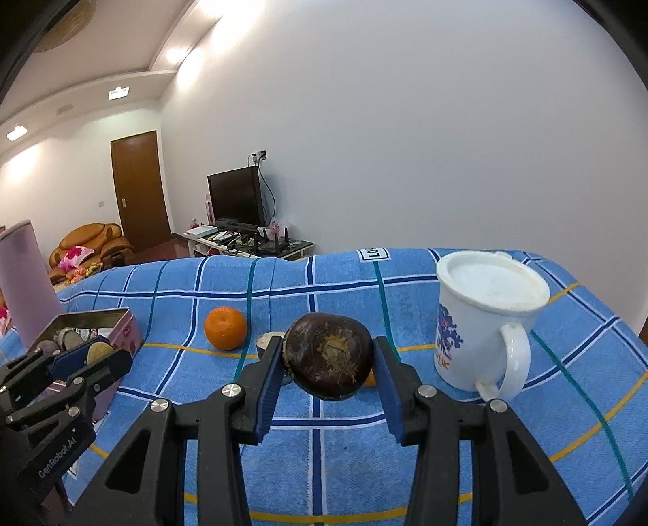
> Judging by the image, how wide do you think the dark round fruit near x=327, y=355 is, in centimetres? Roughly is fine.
4 centimetres
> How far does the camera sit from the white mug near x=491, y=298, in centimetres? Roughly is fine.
14 centimetres
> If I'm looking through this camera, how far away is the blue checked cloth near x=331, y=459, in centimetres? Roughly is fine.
14 centimetres
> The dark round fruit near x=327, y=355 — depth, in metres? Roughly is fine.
0.10 metres
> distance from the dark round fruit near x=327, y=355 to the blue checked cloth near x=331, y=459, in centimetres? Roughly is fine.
10 centimetres
